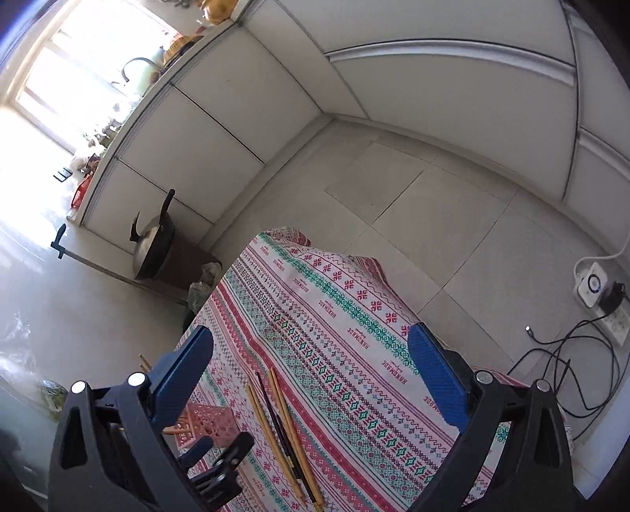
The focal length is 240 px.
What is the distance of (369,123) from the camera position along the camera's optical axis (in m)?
0.874

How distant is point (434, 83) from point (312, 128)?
0.826m

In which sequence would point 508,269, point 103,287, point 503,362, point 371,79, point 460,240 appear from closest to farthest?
1. point 503,362
2. point 508,269
3. point 460,240
4. point 371,79
5. point 103,287

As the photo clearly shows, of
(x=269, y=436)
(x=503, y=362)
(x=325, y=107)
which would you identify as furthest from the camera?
(x=325, y=107)

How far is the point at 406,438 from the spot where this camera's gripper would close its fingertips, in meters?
0.216

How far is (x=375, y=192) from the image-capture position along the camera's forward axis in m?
0.762

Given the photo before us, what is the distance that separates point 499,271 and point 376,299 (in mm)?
358

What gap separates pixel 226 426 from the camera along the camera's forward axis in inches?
13.17

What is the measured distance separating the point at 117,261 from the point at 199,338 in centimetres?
122.1

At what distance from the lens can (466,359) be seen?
0.406 m

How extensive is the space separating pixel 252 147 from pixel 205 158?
0.233 m

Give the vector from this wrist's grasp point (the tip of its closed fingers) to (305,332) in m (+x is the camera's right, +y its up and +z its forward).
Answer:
(-0.010, -0.075, 0.236)

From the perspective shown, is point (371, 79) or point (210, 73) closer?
point (371, 79)

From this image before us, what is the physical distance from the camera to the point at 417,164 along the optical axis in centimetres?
70.7

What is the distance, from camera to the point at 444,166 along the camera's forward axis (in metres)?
0.640

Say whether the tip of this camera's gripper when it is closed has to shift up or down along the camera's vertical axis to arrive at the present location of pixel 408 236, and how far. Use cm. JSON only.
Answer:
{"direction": "up", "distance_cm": 10.3}

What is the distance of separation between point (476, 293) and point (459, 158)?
43.9 cm

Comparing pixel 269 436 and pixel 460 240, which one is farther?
pixel 460 240

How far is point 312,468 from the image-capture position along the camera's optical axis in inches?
9.73

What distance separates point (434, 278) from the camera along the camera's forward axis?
0.533 meters

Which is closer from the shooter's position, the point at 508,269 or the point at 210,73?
the point at 508,269

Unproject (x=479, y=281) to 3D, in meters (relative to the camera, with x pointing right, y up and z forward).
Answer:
(0.384, -0.049, 0.455)

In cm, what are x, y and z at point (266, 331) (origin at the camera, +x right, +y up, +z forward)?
(-7.7, -12.1, 40.0)

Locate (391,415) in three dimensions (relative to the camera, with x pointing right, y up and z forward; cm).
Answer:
(9.5, -18.3, 23.4)

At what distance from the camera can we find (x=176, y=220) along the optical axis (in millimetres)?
1070

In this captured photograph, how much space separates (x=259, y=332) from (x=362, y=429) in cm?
23.9

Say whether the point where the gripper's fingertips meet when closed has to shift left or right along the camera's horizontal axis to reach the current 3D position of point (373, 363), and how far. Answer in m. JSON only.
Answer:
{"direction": "right", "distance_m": 0.078}
